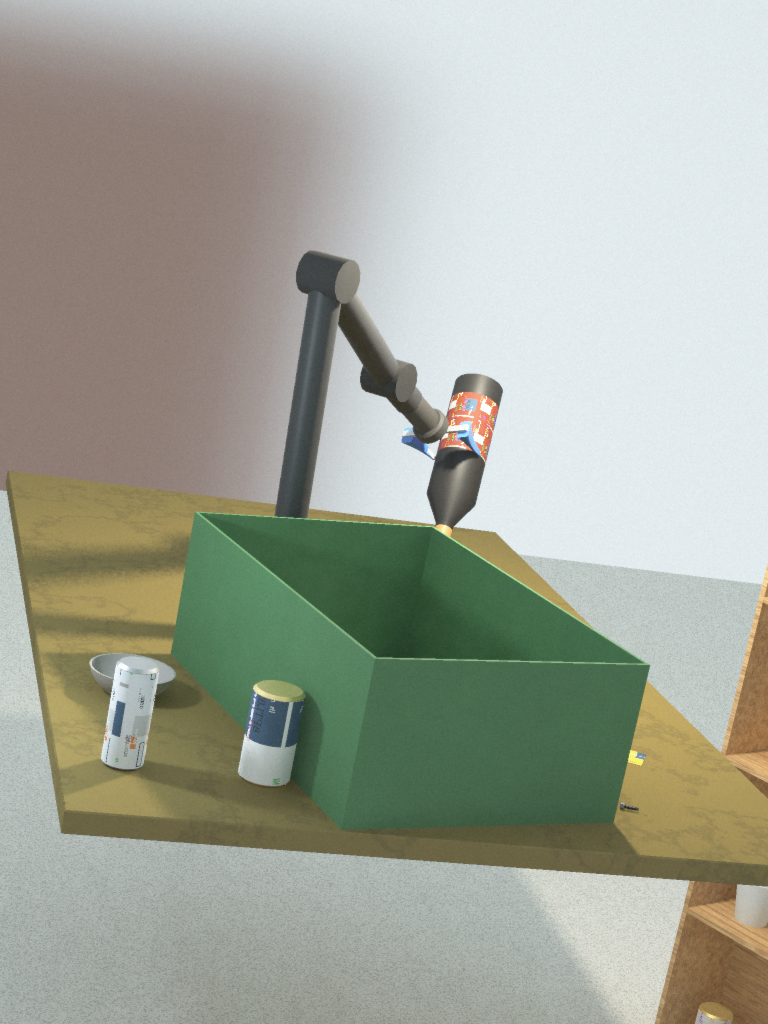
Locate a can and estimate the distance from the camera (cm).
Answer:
[271, 733], 231.9 cm

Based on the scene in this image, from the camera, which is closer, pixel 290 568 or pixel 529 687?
pixel 529 687

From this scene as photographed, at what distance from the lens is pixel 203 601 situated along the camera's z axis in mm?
2671

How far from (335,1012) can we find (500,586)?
4.014 ft

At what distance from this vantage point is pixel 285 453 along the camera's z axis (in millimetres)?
2839

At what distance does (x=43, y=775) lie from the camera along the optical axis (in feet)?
14.399

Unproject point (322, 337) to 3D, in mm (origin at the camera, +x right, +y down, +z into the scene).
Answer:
(-91, -259, 2776)

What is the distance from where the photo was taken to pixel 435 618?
2.877 meters

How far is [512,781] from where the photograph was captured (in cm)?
235.3

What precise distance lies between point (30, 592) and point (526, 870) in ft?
6.061

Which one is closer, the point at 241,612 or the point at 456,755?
the point at 456,755

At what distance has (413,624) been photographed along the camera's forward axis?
293.6 cm

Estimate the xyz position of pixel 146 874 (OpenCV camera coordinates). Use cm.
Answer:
(-50.5, 77.1, 398.4)

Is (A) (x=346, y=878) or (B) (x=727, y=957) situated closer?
(B) (x=727, y=957)

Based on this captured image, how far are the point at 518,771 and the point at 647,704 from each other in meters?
0.662

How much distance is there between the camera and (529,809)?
237.8cm

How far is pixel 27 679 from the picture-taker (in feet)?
16.351

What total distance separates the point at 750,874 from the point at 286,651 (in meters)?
0.661
